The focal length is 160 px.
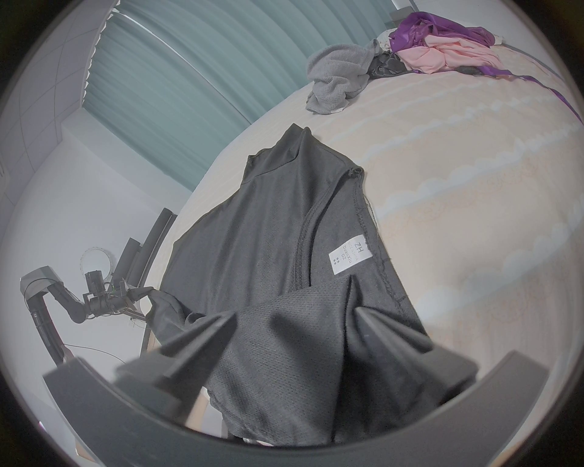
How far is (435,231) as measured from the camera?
8.1cm

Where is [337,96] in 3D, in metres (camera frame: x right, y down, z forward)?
(0.085, -0.255, 0.230)

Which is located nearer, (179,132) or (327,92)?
(327,92)

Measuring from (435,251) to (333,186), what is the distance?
106 millimetres

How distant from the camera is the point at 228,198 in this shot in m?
0.320

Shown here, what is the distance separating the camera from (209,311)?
171 millimetres

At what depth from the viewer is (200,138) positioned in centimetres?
156.3

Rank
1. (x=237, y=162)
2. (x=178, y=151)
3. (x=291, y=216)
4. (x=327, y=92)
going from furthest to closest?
(x=178, y=151) → (x=237, y=162) → (x=327, y=92) → (x=291, y=216)

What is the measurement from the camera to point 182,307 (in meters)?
0.224

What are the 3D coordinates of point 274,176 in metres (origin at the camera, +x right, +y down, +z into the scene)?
(-0.027, -0.090, 0.242)

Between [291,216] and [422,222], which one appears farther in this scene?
[291,216]

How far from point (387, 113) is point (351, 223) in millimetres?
186

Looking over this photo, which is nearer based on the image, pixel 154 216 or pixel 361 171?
pixel 361 171

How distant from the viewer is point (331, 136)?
21.8cm

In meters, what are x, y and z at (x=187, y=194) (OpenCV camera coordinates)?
(-1.718, -0.641, 2.277)

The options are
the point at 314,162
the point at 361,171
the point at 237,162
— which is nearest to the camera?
the point at 361,171

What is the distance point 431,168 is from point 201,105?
6.544 ft

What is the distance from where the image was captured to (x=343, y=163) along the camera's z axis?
159mm

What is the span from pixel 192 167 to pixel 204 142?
0.542m

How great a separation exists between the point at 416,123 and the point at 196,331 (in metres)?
0.269

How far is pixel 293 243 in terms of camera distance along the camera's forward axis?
5.80 inches

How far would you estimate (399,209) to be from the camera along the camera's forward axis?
105mm

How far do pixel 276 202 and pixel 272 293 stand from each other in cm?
11.5
